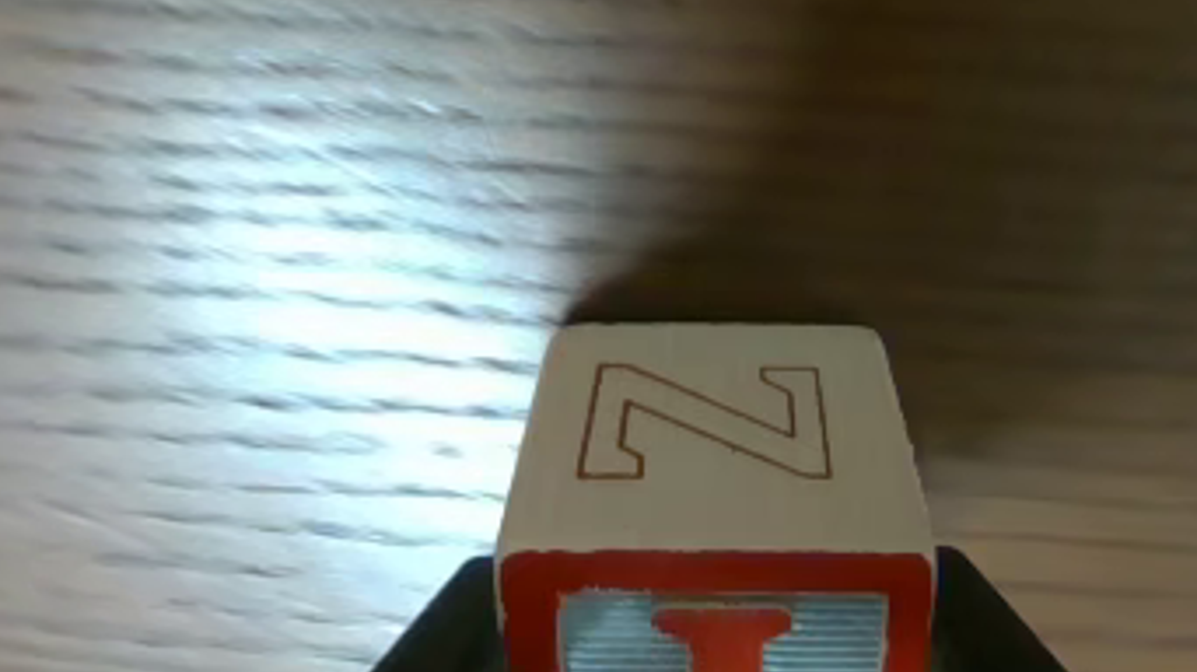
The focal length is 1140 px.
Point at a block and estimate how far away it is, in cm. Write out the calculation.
Pixel: (719, 533)
Edge pixels: (498, 588), (932, 588)
Size in the image = 932 − 498 = 434 px
Actual size ≈ 2.9 cm
Distance from the camera = focal length × actual size ÷ size in the image = 1140 × 2.9 ÷ 434 = 7.6 cm
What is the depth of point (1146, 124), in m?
0.094
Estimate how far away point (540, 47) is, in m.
0.094
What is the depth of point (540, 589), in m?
0.077
